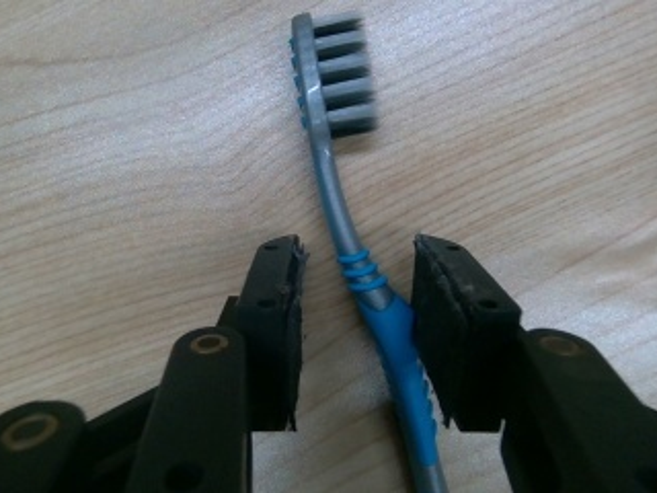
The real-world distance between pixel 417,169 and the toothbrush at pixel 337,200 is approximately 0.02m.
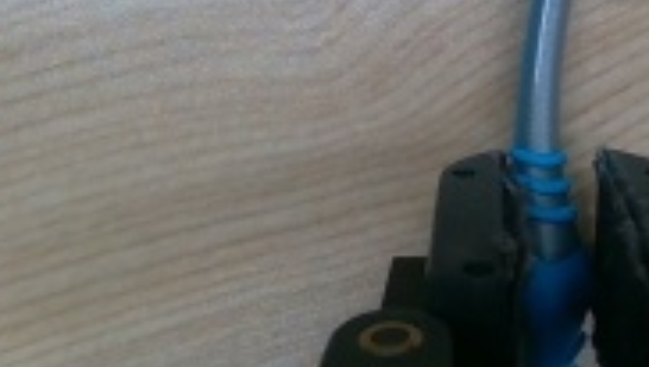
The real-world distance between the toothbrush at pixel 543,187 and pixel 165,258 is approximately 0.06m.
